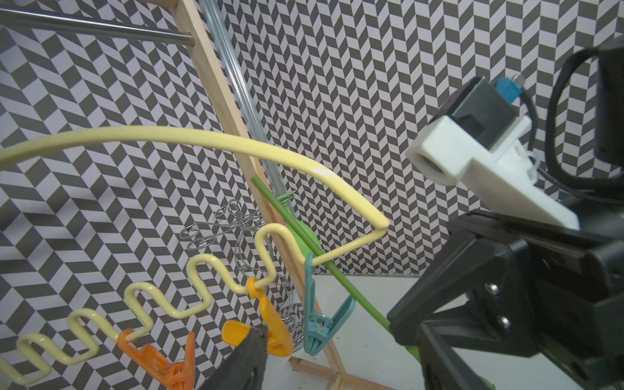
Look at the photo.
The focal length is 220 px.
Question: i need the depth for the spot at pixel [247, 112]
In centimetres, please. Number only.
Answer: 62.8

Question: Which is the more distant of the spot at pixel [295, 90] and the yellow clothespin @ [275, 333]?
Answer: spot at pixel [295, 90]

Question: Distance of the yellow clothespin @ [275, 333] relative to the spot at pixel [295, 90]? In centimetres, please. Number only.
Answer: 57.9

